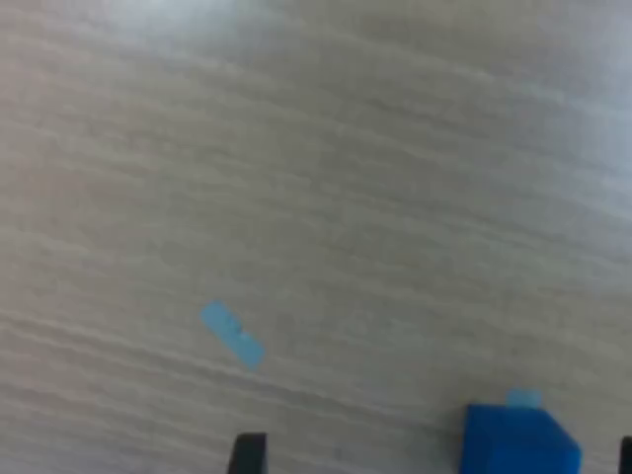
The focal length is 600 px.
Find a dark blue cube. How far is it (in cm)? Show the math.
Location: (510, 439)
Opposite edges: (464, 438), (572, 438)
Size in the image = 572 - 464 = 108 px
True size ≈ 3.0 cm
Depth = focal length * true size / size in the image = 600 * 3.0 / 108 = 16.7 cm
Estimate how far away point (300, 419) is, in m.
0.189
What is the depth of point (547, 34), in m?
0.171
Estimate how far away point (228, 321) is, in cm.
18.3
